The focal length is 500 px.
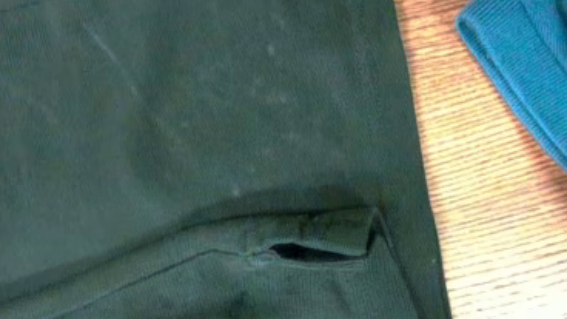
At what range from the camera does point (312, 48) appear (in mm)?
199

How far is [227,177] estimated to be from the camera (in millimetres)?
198

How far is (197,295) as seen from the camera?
196mm

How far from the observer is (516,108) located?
0.193 m

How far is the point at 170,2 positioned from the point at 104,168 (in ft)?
0.233

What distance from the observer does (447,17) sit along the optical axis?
199 millimetres

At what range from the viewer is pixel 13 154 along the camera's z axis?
19.9cm

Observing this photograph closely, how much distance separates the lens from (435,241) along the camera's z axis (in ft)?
0.643

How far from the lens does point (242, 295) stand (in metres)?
0.196

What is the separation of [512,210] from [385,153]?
0.055 m

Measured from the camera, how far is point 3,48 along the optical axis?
20.0 centimetres

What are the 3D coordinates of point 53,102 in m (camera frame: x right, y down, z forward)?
(-0.092, -0.023, 0.200)

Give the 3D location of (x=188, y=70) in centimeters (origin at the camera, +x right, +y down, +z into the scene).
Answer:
(-3.7, -3.5, 19.9)

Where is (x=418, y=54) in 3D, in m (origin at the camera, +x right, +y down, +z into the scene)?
(0.053, -0.041, 0.199)

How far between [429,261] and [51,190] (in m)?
0.153

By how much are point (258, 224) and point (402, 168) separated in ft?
0.200

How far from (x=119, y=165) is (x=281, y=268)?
7.6 centimetres

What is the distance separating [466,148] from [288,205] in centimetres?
7.3
